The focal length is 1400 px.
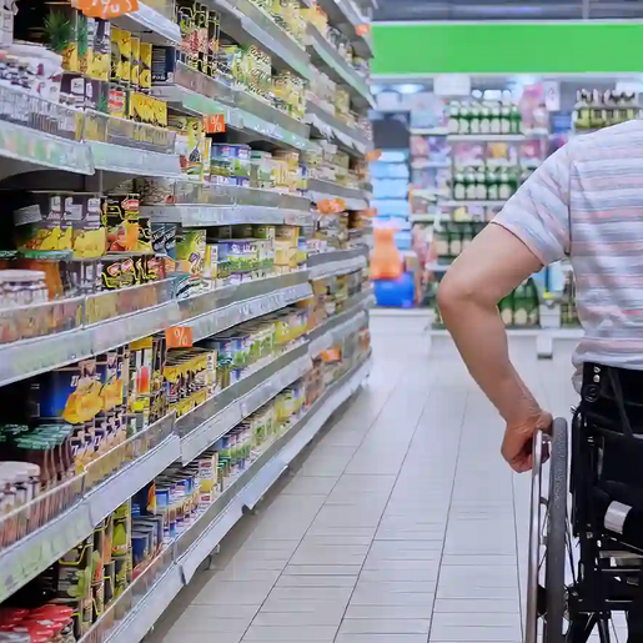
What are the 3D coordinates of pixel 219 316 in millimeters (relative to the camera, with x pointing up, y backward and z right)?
(17, -4867, -356)

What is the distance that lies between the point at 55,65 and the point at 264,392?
3127mm

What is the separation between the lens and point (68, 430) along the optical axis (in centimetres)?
308

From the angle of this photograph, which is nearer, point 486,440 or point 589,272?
point 589,272

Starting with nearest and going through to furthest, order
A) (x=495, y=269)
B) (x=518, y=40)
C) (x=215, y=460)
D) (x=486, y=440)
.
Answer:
(x=495, y=269)
(x=215, y=460)
(x=486, y=440)
(x=518, y=40)

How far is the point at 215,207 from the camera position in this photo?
4.78m

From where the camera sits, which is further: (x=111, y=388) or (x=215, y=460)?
(x=215, y=460)

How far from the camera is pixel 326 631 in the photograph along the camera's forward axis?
415cm

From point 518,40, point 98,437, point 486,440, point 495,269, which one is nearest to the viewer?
point 495,269

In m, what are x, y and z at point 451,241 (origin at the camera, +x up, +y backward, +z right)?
(0.80, -14.06, 1.30)

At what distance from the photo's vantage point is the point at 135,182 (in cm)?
408

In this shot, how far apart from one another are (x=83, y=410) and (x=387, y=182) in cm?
1651

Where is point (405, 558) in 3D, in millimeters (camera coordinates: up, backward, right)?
(-866, -5106, 306)

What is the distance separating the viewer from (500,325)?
254 cm

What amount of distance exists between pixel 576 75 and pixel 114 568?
14607 millimetres

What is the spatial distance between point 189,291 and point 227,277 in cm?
74

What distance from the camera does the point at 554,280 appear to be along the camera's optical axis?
16.8m

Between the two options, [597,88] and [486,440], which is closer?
[486,440]

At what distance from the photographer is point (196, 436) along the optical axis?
4533 millimetres

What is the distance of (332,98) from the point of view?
342 inches

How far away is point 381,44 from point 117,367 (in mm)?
14243

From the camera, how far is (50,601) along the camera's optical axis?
3.17 meters

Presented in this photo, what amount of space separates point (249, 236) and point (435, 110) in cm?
1270
